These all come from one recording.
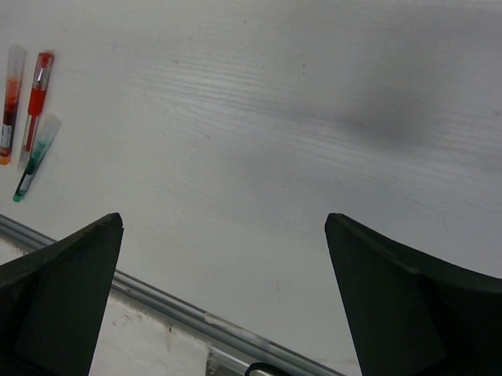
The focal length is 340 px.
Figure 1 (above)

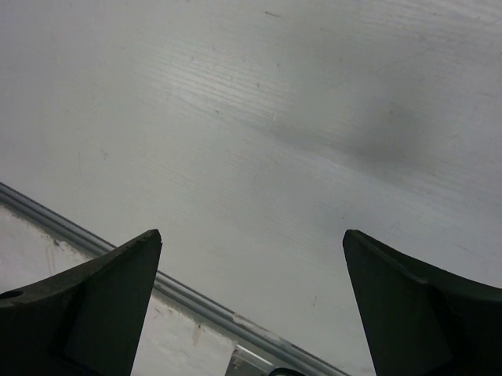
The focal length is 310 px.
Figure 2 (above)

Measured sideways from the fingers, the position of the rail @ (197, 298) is 6.0 cm to the left.
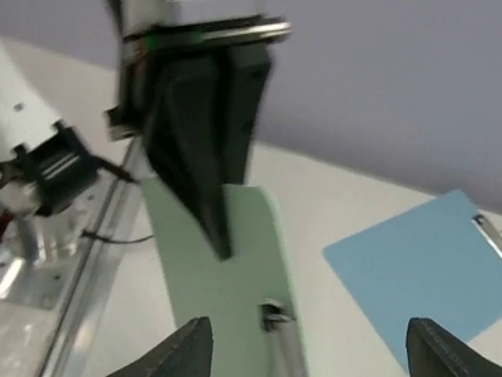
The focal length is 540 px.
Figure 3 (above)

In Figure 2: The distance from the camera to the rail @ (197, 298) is 33.6 cm.
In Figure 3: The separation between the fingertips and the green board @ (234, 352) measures 21.1 cm.
